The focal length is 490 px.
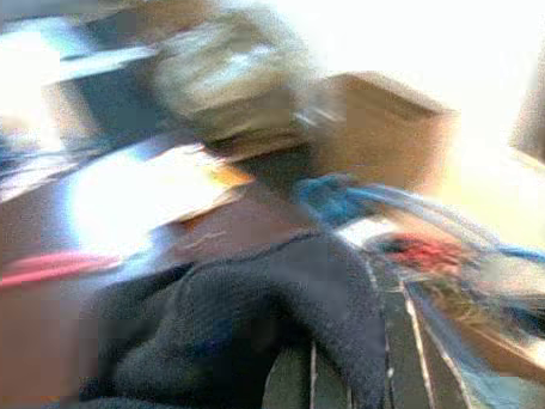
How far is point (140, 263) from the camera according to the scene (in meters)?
0.557

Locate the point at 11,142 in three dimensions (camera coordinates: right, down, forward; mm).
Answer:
(-482, -113, 954)

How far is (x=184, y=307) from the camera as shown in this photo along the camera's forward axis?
0.091 m

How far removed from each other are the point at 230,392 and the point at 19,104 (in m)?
1.022

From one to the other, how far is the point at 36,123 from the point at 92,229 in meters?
0.507

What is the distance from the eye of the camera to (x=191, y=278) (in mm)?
94

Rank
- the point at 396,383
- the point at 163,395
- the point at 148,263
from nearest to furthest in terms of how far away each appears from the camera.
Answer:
1. the point at 396,383
2. the point at 163,395
3. the point at 148,263

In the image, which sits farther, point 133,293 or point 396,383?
point 133,293

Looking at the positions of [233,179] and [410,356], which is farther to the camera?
[233,179]

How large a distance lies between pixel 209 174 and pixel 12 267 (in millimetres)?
262

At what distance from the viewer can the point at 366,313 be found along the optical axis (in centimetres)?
7.6

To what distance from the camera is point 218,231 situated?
0.601 meters

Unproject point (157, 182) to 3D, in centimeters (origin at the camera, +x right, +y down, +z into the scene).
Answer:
(-15.5, -2.9, 68.0)

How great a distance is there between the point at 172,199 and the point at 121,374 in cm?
55.2

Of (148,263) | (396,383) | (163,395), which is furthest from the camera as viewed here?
(148,263)

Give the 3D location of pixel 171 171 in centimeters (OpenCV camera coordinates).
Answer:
(-14.0, -4.5, 70.2)

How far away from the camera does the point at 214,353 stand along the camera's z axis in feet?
0.294

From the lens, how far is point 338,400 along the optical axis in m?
0.065

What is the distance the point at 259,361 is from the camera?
91mm

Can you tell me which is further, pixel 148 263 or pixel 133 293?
pixel 148 263

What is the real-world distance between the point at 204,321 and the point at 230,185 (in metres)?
0.583

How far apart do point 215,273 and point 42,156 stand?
95.8 cm

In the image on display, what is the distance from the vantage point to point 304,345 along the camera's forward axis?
76 millimetres
